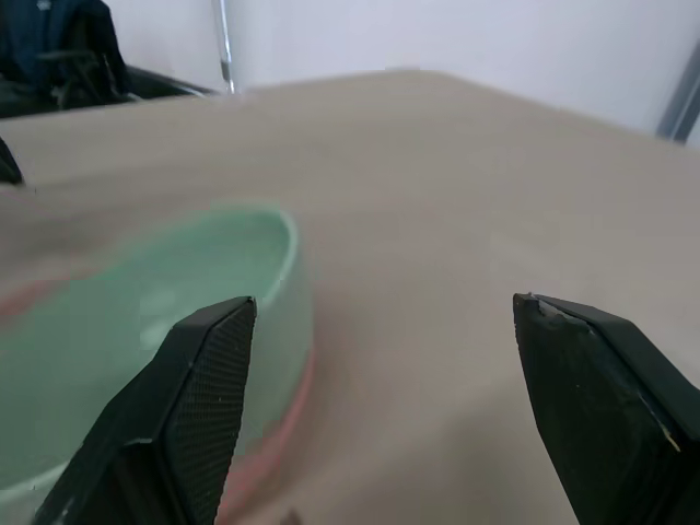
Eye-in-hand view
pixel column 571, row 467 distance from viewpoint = 0.073 m
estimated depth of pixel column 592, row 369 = 0.068 m
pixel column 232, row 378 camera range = 0.083 m
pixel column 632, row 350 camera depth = 0.066 m
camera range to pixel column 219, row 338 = 0.077 m
